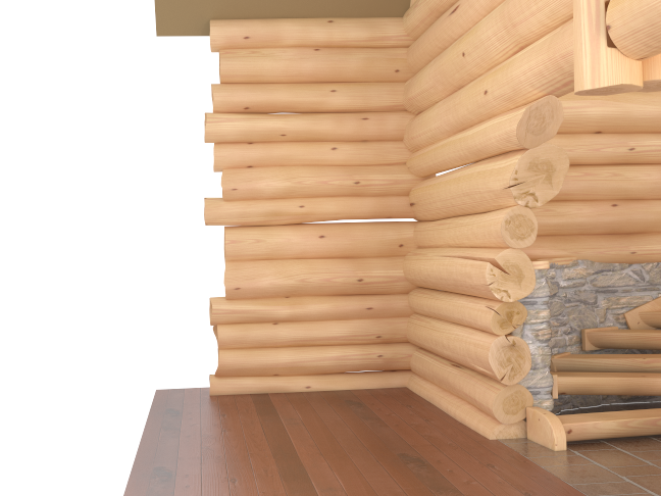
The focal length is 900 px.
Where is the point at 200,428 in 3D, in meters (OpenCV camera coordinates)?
(-1.24, 1.71, 8.58)

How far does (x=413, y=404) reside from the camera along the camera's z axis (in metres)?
9.59

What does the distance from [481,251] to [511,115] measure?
1.47 m

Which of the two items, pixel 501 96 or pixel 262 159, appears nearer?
pixel 501 96

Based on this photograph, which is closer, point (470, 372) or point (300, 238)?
point (470, 372)

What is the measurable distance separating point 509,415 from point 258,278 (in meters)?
3.76

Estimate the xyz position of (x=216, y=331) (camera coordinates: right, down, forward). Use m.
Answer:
(-1.37, 1.00, 10.83)

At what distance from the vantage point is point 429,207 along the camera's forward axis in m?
10.0

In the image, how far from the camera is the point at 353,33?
1064 centimetres

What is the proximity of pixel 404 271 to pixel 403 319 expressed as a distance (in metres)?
0.61

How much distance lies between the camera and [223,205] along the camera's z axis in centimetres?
1052

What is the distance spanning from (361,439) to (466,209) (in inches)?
97.8

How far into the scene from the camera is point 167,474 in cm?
683

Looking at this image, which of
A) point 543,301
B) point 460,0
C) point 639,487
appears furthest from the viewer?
point 460,0

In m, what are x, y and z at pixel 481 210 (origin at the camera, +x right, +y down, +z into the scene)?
(1.42, -0.35, 8.54)

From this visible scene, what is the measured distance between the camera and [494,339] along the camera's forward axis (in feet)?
25.4

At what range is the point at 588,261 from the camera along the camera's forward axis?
9.22 metres

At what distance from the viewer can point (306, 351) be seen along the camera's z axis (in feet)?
35.0

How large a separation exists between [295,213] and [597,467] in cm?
499

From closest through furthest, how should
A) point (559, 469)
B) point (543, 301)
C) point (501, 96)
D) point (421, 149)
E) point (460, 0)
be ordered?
1. point (559, 469)
2. point (501, 96)
3. point (543, 301)
4. point (460, 0)
5. point (421, 149)

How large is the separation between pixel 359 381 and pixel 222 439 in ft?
9.84

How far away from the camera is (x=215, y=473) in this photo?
6828 millimetres

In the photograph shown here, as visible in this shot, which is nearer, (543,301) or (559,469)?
(559,469)
